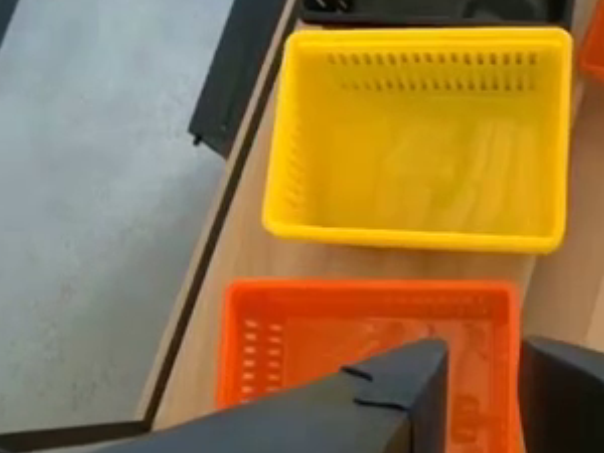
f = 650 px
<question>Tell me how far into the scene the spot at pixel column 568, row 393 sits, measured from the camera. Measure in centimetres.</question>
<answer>7.7 centimetres</answer>
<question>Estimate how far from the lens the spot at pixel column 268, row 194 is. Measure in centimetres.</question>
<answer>35.2 centimetres</answer>
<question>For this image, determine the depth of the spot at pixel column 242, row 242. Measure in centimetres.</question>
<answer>43.3 centimetres</answer>
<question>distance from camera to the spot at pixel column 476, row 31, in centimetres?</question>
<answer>34.0 centimetres</answer>
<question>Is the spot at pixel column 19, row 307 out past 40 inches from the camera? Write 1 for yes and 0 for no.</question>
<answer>1</answer>
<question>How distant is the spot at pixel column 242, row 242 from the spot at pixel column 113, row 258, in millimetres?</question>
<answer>1104 millimetres</answer>
